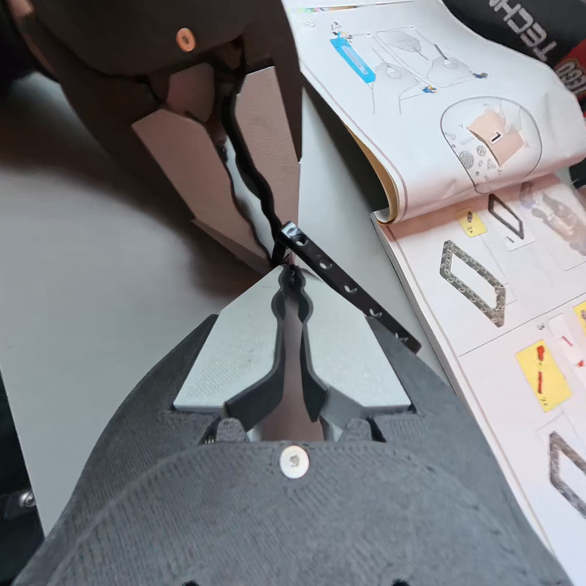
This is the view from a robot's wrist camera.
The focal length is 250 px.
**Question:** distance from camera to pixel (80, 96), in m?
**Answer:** About 0.086 m from the camera.

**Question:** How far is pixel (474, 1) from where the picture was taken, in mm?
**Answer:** Estimated at 251 mm.

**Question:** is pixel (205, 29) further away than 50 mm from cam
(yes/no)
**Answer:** Yes

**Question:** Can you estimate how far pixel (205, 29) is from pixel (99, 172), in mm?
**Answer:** 130 mm

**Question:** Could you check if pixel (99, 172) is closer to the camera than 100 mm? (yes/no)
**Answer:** No

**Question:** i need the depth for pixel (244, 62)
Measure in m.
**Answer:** Around 0.103 m.

